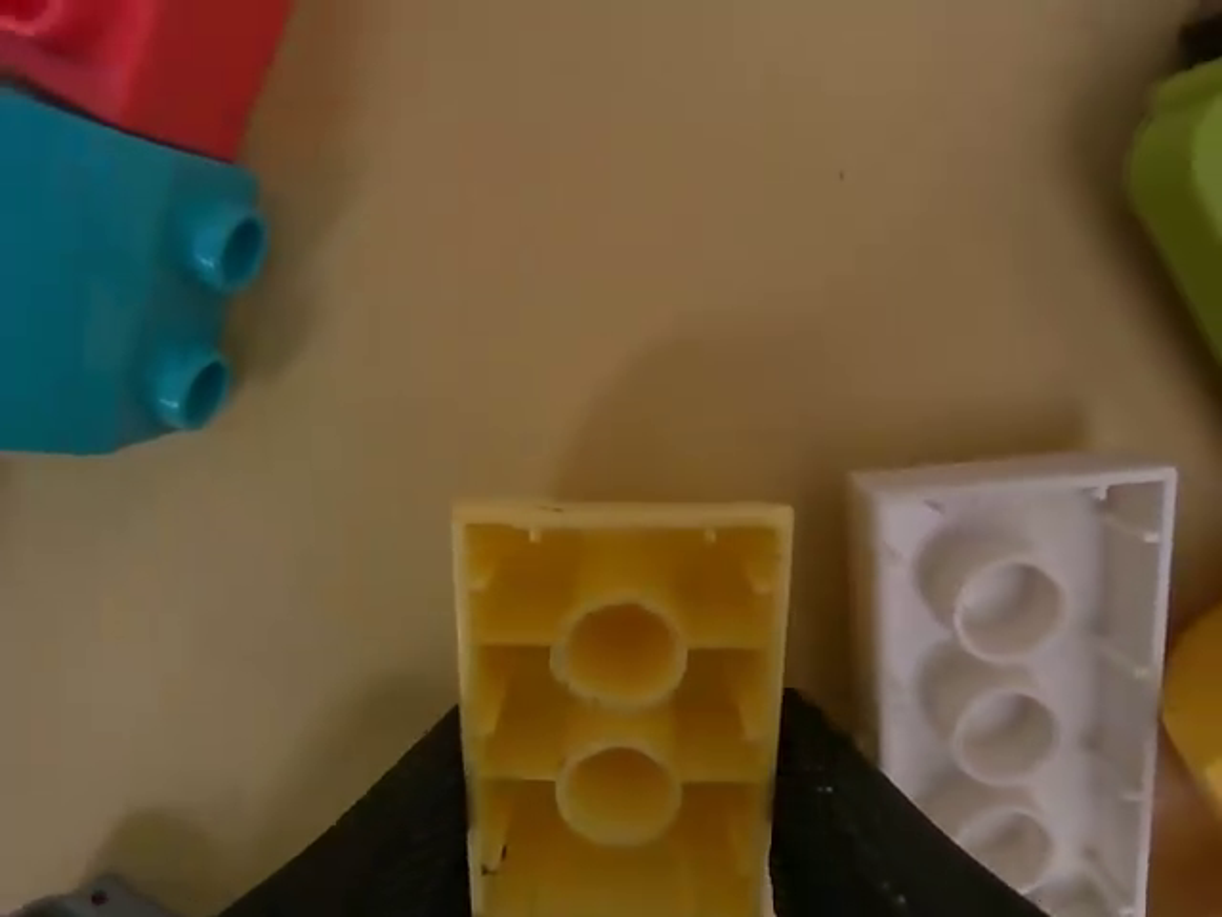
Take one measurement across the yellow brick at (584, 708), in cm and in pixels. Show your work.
True span ≈ 3.3 cm
Opposite edges: (459, 708), (778, 708)
Span in the image = 778 − 459 = 319 px
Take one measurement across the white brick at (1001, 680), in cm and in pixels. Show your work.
True span ≈ 3.2 cm
Opposite edges: (868, 670), (1158, 692)
Span in the image = √((1158 − 868)² + (692 − 670)²) = 291 px
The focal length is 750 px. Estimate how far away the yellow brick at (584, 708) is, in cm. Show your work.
Distance from the camera = focal length × true span ÷ span in the image = 750 × 3.3 ÷ 319 = 7.8 cm
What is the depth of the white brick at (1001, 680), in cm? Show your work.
Distance from the camera = focal length × true span ÷ span in the image = 750 × 3.2 ÷ 291 = 8.2 cm
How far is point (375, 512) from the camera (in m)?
0.096
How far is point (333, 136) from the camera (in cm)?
8.5
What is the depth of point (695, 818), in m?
0.080
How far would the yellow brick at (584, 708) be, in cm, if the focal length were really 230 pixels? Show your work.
Distance from the camera = focal length × true span ÷ span in the image = 230 × 3.3 ÷ 319 = 2.4 cm
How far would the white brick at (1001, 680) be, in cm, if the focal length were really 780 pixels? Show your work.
Distance from the camera = focal length × true span ÷ span in the image = 780 × 3.2 ÷ 291 = 8.6 cm
